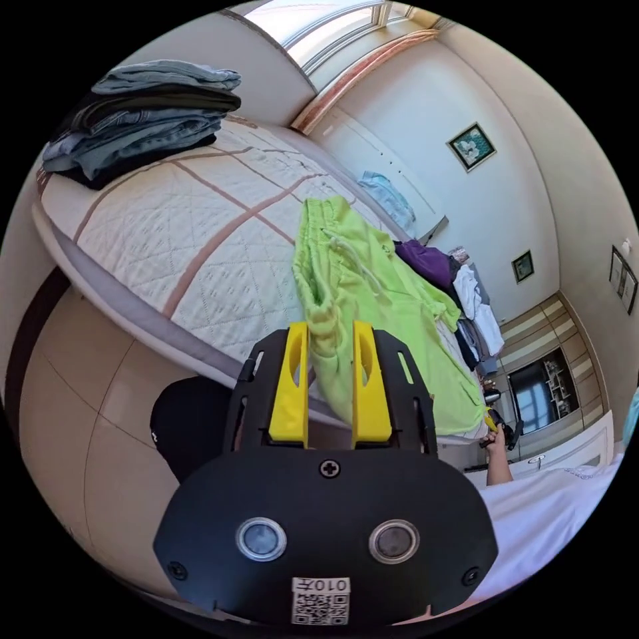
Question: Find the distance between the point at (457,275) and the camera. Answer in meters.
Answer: 0.782 m

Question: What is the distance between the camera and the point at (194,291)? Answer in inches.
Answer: 6.2 in

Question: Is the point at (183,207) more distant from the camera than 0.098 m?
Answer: yes

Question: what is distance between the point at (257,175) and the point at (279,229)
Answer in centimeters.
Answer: 19.6 cm

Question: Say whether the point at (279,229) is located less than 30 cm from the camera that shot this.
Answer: yes

